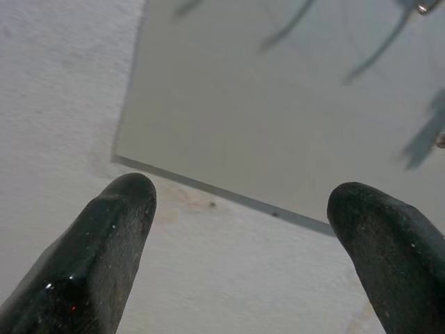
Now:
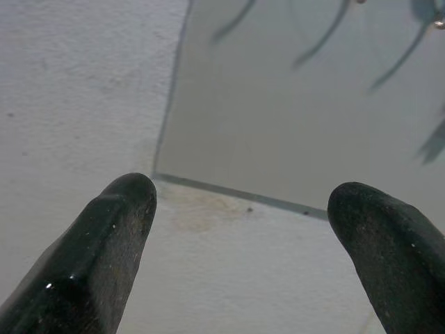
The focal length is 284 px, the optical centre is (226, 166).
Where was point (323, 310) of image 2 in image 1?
[294, 326]
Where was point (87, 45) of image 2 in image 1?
[50, 15]
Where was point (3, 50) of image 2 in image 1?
out of view
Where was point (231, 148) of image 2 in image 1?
[193, 135]
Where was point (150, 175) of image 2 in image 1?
[110, 158]
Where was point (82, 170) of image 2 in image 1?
[43, 147]
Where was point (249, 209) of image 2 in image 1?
[213, 204]
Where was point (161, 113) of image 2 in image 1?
[122, 91]
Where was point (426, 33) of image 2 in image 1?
[409, 20]
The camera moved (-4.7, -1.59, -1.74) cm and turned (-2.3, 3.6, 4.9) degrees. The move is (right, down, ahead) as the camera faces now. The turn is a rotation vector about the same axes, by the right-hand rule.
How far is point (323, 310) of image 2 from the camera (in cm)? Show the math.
Same point in image 1: (294, 326)
Lens distortion: small
With the camera's turn undone = (294, 326) rotated by (2.3, -3.6, -4.9) degrees = (287, 304)
Parallax in x = 287 - 323 = -36 px
Pixels from centre = 287 - 226 = 61 px
Depth = (focal length * move right - pixels from centre * move ahead) / parallax = (284 * (-4.7) - 61 * (-1.74)) / (-36) = (-1334.8 - (-106.14)) / (-36) = -1228.66 / (-36) = 34.1 cm
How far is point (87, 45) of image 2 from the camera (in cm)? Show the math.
Same point in image 1: (50, 15)
Lens distortion: small
With the camera's turn undone = (50, 15) rotated by (2.3, -3.6, -4.9) degrees = (6, 10)
Parallax in x = 6 - 87 = -81 px
Pixels from centre = 6 - 226 = -220 px
Depth = (focal length * move right - pixels from centre * move ahead) / parallax = (284 * (-4.7) - (-220) * (-1.74)) / (-81) = (-1334.8 - 382.8) / (-81) = -1717.6 / (-81) = 21.2 cm
